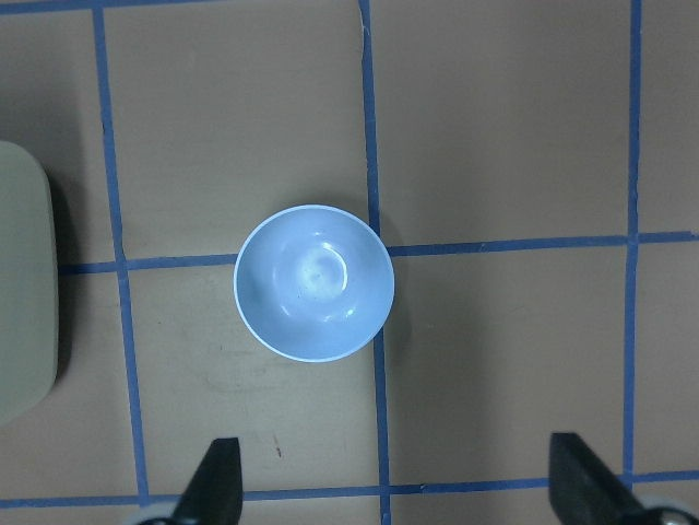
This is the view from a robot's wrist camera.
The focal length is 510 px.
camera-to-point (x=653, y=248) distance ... 47.3 centimetres
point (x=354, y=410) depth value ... 49.3 centimetres
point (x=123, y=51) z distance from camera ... 45.5 centimetres
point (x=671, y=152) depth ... 46.3 centimetres
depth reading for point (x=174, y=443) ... 49.7 centimetres
